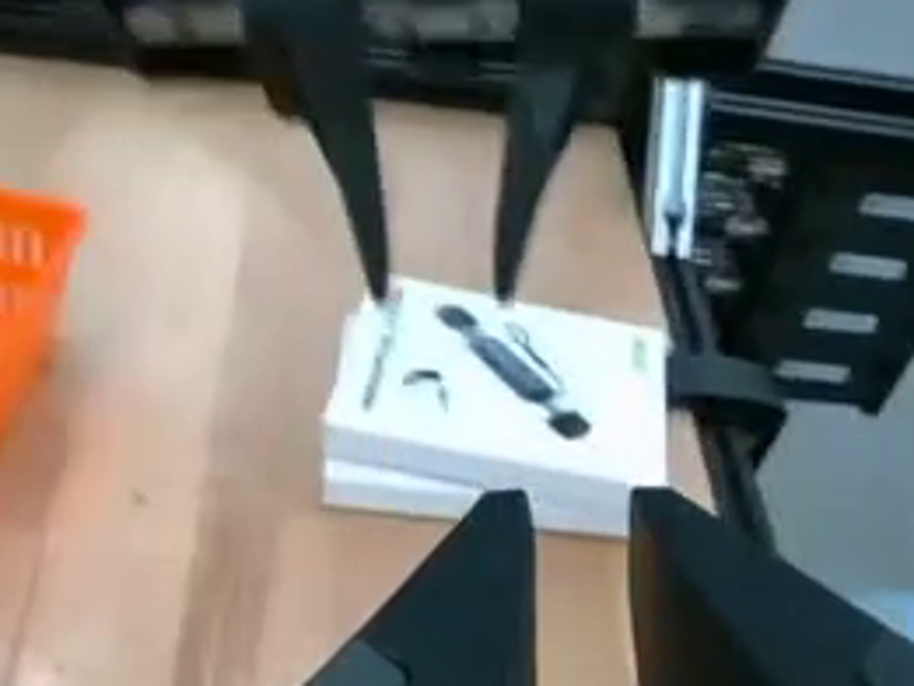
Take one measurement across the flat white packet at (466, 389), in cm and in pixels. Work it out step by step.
Physical size ≈ 11.6 cm
Endpoints: (339, 364), (665, 429)
Size in the image = √((665 - 339)² + (429 - 364)²) = 332 px
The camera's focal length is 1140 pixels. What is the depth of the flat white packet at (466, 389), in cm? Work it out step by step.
Depth = focal length × physical size / size in the image = 1140 × 11.6 / 332 = 39.8 cm
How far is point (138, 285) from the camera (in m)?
0.459
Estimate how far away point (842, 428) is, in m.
1.768
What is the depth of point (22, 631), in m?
0.336
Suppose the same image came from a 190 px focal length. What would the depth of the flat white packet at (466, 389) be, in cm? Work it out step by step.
Depth = focal length × physical size / size in the image = 190 × 11.6 / 332 = 6.6 cm
